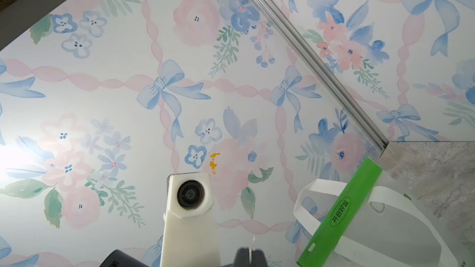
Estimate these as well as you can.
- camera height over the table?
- 51.9 centimetres
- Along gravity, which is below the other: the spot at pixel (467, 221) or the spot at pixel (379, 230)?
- the spot at pixel (467, 221)
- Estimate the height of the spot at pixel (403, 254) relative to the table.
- 18.7 centimetres
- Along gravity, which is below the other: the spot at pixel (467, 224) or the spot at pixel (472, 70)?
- the spot at pixel (467, 224)
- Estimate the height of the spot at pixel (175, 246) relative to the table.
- 46.7 centimetres
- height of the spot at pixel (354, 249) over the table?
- 23.4 centimetres
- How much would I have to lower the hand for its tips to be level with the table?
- 46.6 centimetres
